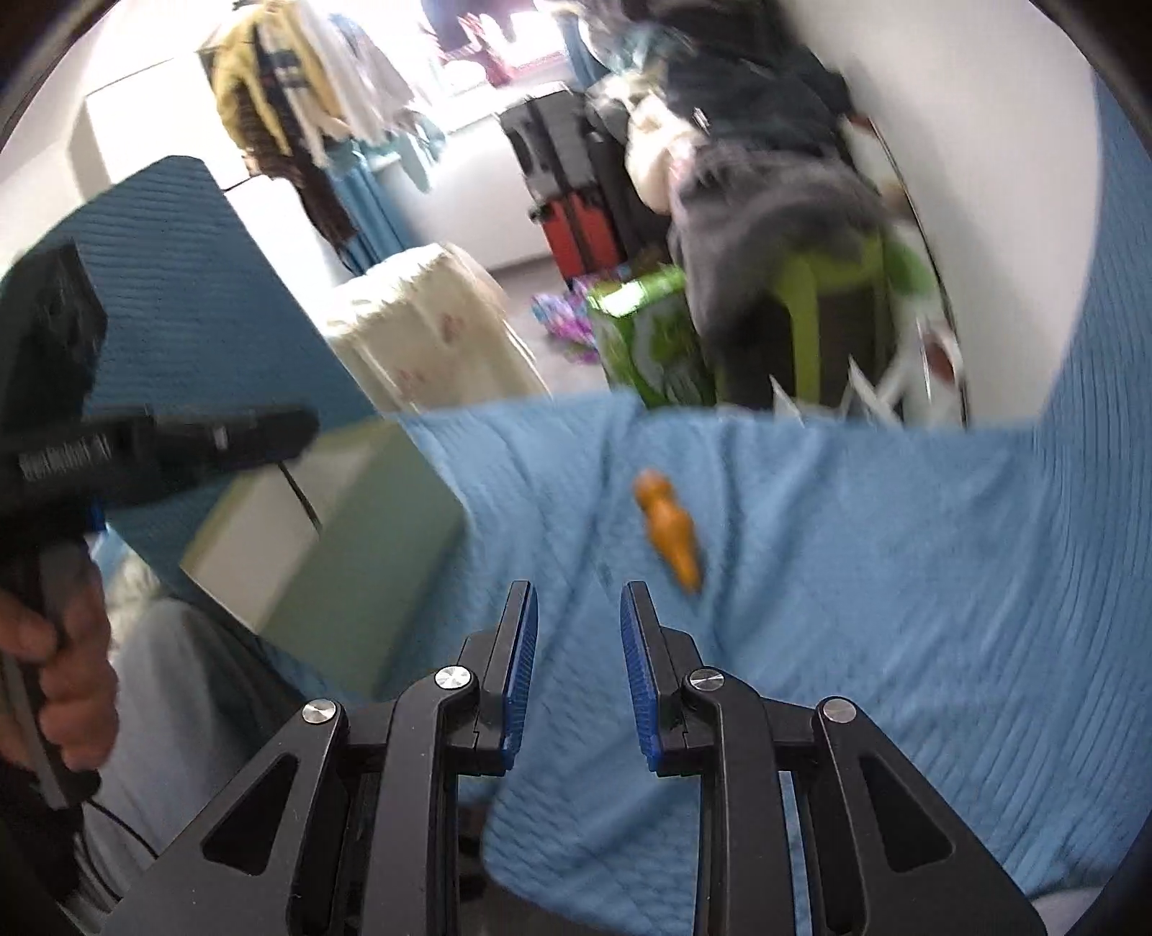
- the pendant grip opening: 3.0 cm
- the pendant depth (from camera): 26.2 cm
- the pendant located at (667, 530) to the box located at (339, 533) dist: 20.3 cm
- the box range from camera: 24.7 cm
